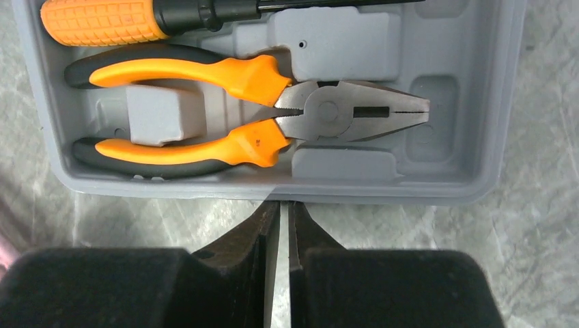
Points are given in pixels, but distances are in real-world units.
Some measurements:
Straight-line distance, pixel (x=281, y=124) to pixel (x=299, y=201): 3.4 cm.
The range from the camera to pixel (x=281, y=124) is 12.1 cm.
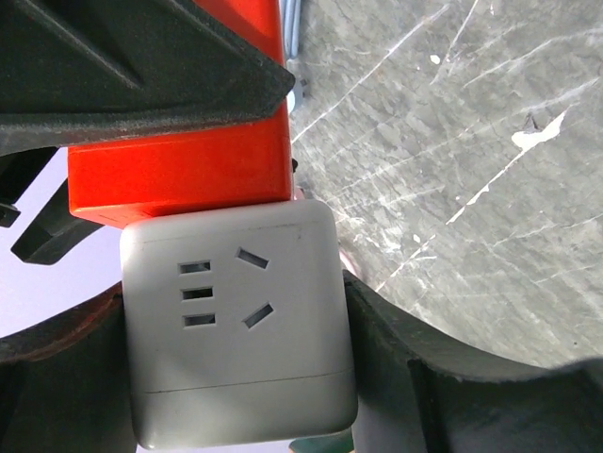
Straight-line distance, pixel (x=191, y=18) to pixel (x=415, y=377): 9.1 cm.
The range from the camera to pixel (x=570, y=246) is 24.7 cm.
